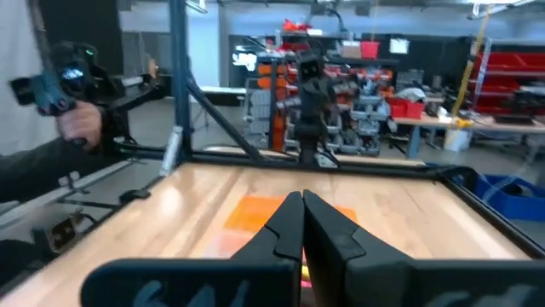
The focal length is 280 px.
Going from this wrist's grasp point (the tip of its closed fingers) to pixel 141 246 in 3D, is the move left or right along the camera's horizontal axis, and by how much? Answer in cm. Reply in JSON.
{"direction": "left", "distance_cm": 21.9}

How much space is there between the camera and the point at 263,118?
291.3cm

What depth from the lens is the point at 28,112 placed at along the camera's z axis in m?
1.989

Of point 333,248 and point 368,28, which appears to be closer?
point 333,248

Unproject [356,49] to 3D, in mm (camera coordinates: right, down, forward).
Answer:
(640, -816, 2122)

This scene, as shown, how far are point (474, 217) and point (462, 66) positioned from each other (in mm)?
3773

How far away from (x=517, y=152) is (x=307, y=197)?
4621 mm

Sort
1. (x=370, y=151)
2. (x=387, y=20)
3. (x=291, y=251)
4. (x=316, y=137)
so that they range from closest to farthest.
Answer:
(x=291, y=251) < (x=316, y=137) < (x=370, y=151) < (x=387, y=20)

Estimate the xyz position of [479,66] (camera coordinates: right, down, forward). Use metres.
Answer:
(2.552, -1.097, 3.378)

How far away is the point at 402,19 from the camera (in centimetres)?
386.3

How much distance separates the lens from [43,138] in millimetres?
2115

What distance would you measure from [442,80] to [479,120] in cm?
161.0

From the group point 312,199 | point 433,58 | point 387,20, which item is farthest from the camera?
point 387,20

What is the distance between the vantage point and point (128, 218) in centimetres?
50.3

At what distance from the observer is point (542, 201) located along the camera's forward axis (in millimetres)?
2030

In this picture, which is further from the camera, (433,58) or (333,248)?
(433,58)

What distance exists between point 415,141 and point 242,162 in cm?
215.4

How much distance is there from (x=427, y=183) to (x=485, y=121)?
1.979 metres

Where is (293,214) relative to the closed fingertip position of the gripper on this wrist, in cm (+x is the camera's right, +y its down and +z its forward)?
(-0.5, -0.1, -2.7)

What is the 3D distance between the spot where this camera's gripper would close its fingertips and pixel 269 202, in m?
0.432

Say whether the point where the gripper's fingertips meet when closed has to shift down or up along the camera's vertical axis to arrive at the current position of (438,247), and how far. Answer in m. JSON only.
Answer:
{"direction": "down", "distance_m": 0.136}

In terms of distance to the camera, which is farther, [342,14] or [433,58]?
[342,14]

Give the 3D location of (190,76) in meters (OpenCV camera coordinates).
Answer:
(-0.230, -0.214, 0.753)

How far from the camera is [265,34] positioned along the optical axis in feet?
14.222

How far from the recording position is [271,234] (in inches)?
2.69

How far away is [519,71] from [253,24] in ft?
11.783

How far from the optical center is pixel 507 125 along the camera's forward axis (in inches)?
82.25
